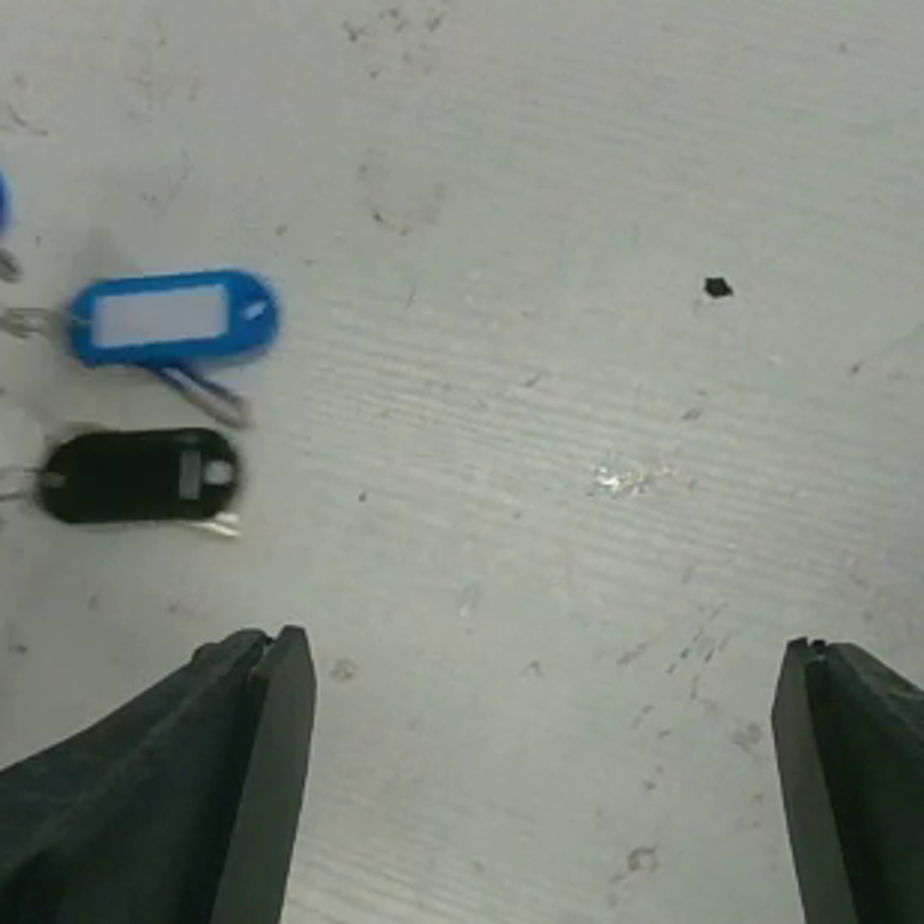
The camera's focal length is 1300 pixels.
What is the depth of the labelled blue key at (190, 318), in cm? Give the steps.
Physical size ≈ 5.2 cm
Endpoints: (69, 327), (277, 312)
Size in pixels = sqrt((277 - 69)^2 + (327 - 312)^2) = 209 px
Distance = focal length * physical size / size in pixels = 1300 * 5.2 / 209 = 32.3 cm
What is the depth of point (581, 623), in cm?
28.4
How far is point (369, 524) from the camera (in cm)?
29.6
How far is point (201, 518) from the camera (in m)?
0.303
